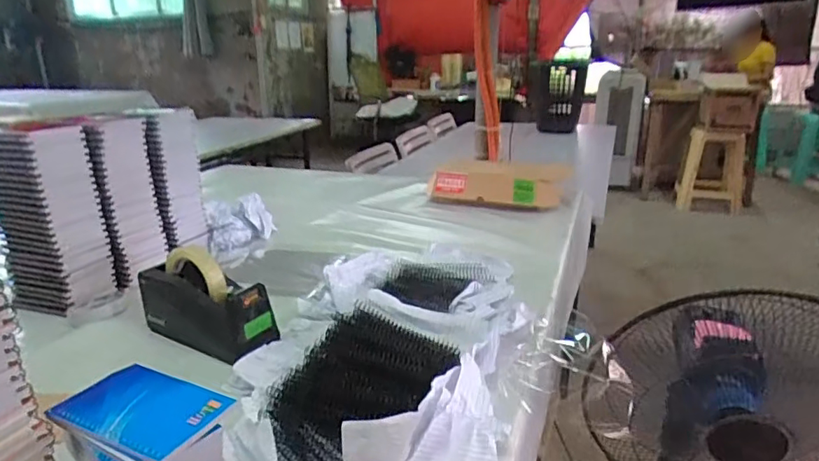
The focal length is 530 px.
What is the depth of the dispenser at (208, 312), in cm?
73.1
